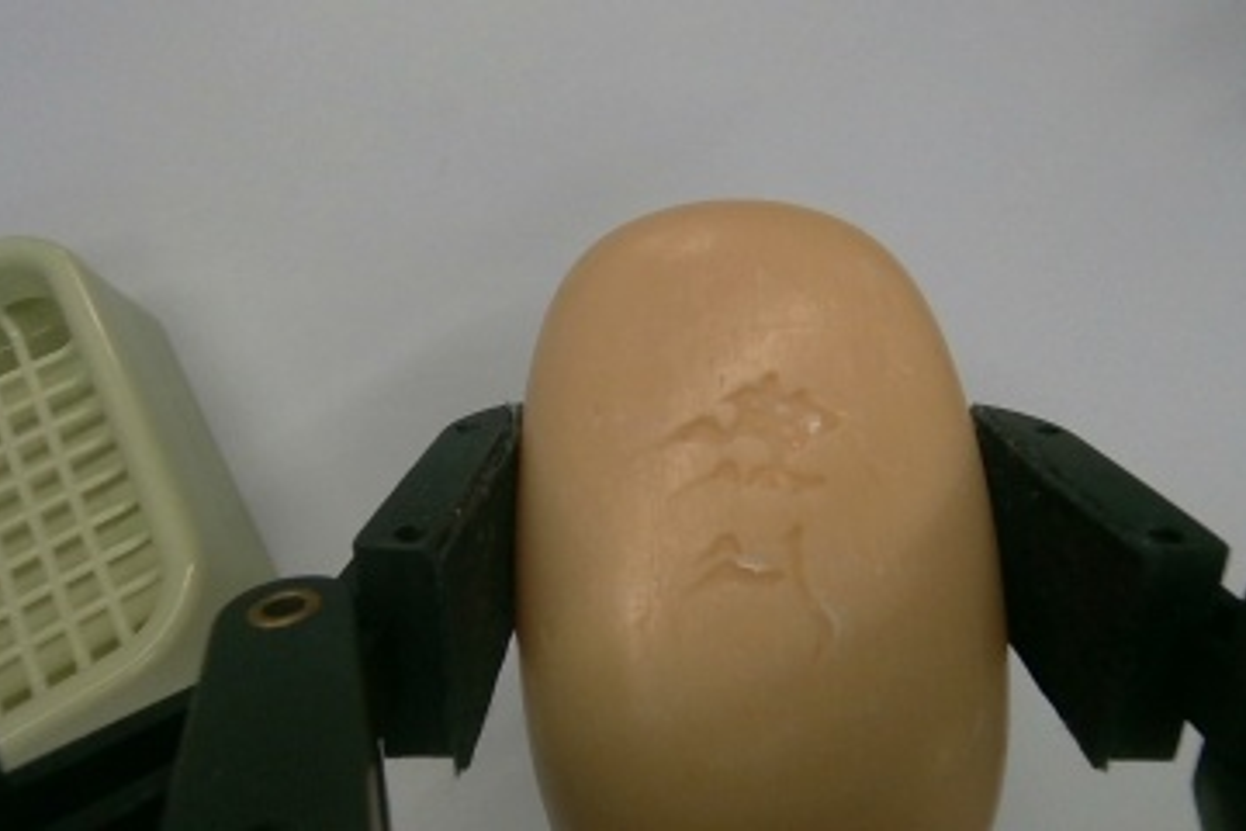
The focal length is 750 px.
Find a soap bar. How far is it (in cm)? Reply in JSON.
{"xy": [763, 611], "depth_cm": 7.3}
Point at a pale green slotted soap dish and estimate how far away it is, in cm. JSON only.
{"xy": [98, 548], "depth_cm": 16.6}
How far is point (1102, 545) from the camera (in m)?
0.070
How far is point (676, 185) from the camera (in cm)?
23.1
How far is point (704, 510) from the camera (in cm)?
7.6
